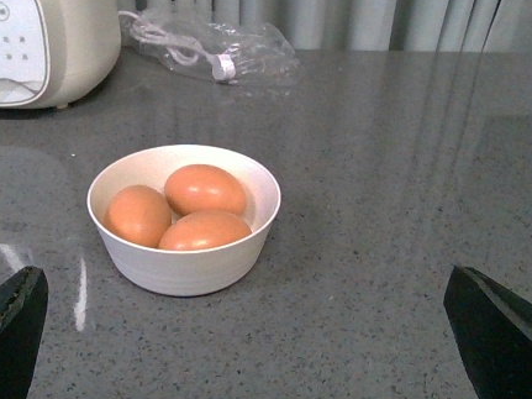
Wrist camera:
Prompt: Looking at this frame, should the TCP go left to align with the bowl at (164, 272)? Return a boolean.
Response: true

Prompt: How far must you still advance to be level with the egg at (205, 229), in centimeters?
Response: Around 14.7 cm to go.

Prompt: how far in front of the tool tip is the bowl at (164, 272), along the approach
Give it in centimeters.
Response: I'd say 12.9 cm.

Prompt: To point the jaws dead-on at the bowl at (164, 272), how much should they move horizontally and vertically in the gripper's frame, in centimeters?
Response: It's 2.6 cm to the left and 11.3 cm down.

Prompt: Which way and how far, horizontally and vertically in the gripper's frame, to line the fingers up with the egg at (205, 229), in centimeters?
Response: To line the gripper up with the egg at (205, 229) in its own frame, it should move 0.4 cm to the left and 9.7 cm down.

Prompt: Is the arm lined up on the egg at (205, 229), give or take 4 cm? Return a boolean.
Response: false

